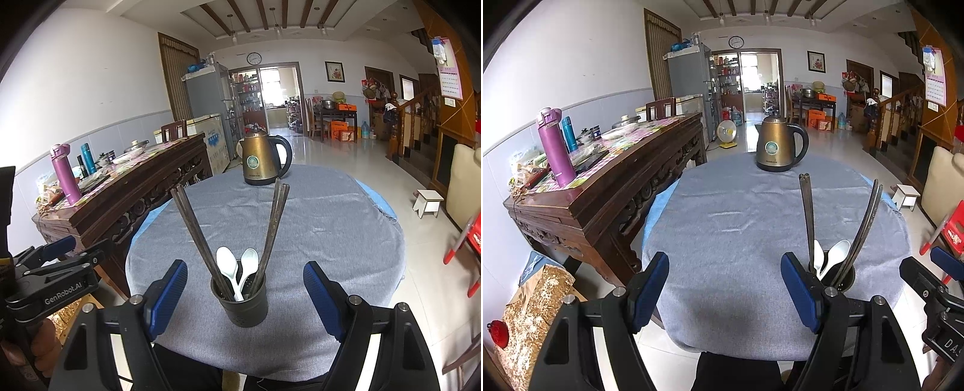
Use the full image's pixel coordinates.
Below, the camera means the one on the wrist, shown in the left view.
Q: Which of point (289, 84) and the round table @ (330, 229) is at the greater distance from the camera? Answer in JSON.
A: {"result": "point (289, 84)"}
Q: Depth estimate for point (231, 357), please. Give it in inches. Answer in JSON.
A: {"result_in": 9.0}
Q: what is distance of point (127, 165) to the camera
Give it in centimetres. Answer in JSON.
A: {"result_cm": 69.1}
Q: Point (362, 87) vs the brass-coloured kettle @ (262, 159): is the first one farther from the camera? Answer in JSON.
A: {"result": true}
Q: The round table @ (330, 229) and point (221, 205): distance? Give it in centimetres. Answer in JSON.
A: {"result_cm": 37.2}
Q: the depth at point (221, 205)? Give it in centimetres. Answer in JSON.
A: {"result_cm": 64.8}
